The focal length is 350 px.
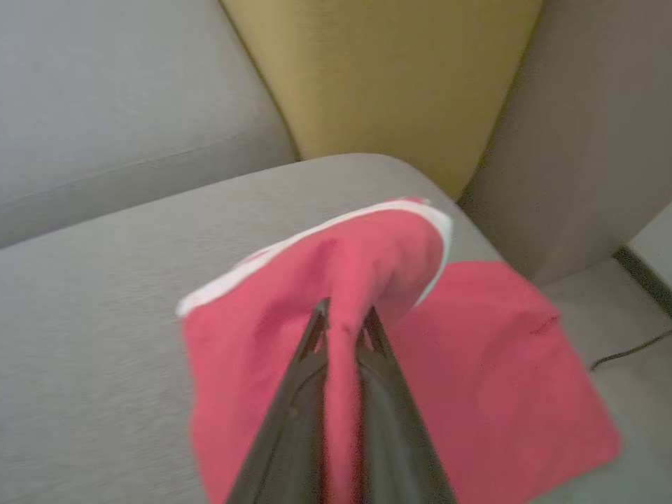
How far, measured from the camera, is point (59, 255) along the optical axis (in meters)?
0.289

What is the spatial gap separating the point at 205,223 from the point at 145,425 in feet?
0.550

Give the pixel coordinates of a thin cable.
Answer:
(661, 336)

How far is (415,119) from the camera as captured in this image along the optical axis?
468 millimetres

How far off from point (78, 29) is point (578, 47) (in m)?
0.744

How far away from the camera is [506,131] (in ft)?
1.846

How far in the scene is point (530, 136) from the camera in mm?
523

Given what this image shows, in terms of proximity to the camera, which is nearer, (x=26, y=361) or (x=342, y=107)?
(x=26, y=361)

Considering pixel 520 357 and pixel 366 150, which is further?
pixel 366 150

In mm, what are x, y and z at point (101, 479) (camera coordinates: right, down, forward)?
(-134, 129, 183)

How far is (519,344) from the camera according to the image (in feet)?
0.713

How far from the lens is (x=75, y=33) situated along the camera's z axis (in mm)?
572

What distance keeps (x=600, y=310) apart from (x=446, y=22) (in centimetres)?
69.8

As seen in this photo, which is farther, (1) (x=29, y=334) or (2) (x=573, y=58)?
(2) (x=573, y=58)

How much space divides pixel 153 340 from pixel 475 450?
0.215 m

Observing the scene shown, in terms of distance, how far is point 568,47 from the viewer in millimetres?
428

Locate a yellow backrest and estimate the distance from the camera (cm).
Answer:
(381, 70), 40.5 cm

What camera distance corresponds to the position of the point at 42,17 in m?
0.627

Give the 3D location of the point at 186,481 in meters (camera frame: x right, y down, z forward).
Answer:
(-0.085, 0.129, 0.183)
